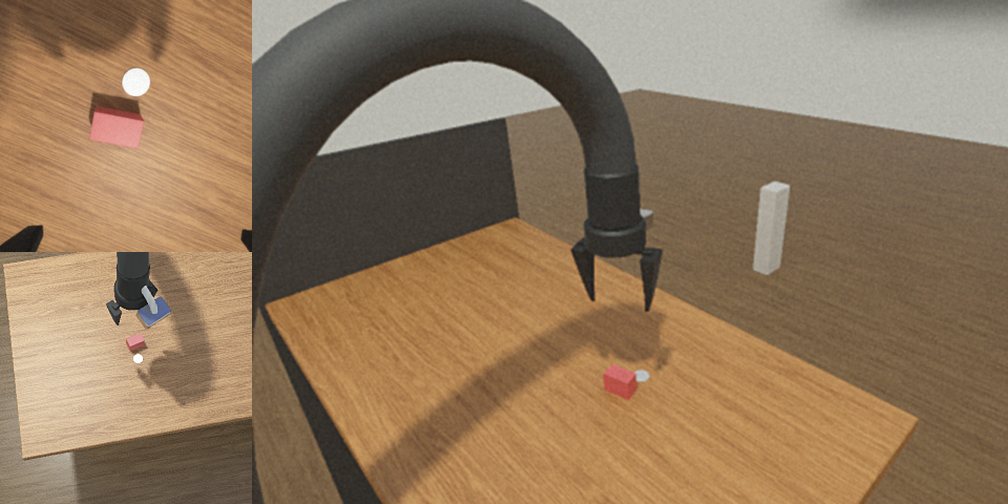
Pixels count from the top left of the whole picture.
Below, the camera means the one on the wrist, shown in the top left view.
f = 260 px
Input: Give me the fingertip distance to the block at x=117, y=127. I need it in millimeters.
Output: roughly 123 mm
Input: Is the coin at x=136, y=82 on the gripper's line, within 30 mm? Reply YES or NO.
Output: NO
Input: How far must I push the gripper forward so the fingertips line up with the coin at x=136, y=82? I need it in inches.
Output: roughly 6.0 in
